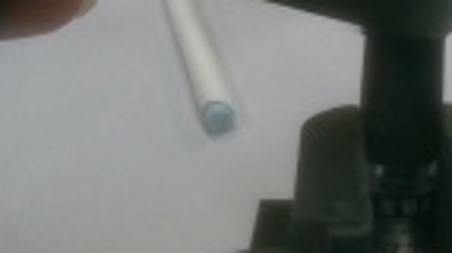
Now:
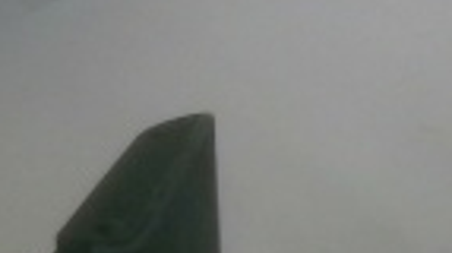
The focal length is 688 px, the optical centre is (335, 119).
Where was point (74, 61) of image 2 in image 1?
[235, 211]
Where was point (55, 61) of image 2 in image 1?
[217, 209]
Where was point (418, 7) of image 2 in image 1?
out of view
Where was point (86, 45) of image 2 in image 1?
[247, 194]
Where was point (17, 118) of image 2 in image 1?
out of view
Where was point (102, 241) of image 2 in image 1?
on the gripper
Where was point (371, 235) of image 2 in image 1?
out of view
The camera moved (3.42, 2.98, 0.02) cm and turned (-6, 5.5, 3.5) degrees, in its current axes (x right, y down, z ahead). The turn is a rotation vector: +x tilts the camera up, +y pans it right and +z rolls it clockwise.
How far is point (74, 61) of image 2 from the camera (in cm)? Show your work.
In image 1: (235, 211)
Lens distortion: small
With the camera's turn undone = (235, 211) rotated by (6, -5.5, -3.5) degrees = (171, 147)
Shift in x = 171 - 74 = 97 px
Pixels from centre = 171 - 335 = -164 px
Depth = (focal length * move right - pixels from centre * move ahead) / shift = (688 * 3.42 - (-164) * 0.02) / 97 = (2352.96 - (-3.28)) / 97 = 2356.24 / 97 = 24.3 cm
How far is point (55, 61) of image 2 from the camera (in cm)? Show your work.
In image 1: (217, 209)
Lens distortion: small
With the camera's turn undone = (217, 209) rotated by (6, -5.5, -3.5) degrees = (153, 147)
Shift in x = 153 - 55 = 98 px
Pixels from centre = 153 - 335 = -182 px
Depth = (focal length * move right - pixels from centre * move ahead) / shift = (688 * 3.42 - (-182) * 0.02) / 98 = (2352.96 - (-3.64)) / 98 = 2356.6 / 98 = 24.0 cm
